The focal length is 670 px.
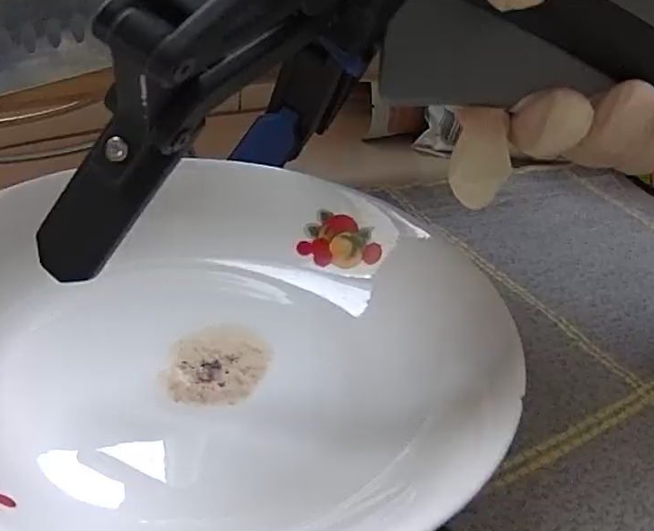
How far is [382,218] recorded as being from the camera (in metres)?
0.236

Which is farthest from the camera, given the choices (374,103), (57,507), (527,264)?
(374,103)

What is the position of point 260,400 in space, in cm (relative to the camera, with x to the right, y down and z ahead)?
(-1.8, 3.8, 18.5)

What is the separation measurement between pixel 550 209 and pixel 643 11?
202mm

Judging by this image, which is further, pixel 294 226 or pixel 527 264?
pixel 527 264

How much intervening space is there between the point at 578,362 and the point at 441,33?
12.9 centimetres

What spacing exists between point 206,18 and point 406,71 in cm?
7.8

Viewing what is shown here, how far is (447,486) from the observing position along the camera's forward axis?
129 mm

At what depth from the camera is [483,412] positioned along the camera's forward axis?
15.2cm

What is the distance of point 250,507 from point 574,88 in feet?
0.444

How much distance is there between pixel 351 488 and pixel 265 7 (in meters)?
0.108

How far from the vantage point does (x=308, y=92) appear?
23.4 cm

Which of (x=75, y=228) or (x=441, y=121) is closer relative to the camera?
(x=75, y=228)

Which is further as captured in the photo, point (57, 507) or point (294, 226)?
point (294, 226)

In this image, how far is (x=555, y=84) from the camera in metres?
0.168

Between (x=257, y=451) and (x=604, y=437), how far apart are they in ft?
0.373

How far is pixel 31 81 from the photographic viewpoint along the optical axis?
0.237 m

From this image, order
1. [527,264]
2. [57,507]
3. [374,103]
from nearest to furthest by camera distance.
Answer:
[57,507]
[527,264]
[374,103]

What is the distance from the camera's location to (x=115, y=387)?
0.589 feet

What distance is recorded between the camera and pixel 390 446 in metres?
0.168

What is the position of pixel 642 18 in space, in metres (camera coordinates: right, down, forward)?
(0.085, -0.065, 0.153)

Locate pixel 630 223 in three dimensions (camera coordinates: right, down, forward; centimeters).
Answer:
(17.4, -2.8, 35.6)

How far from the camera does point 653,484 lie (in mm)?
185
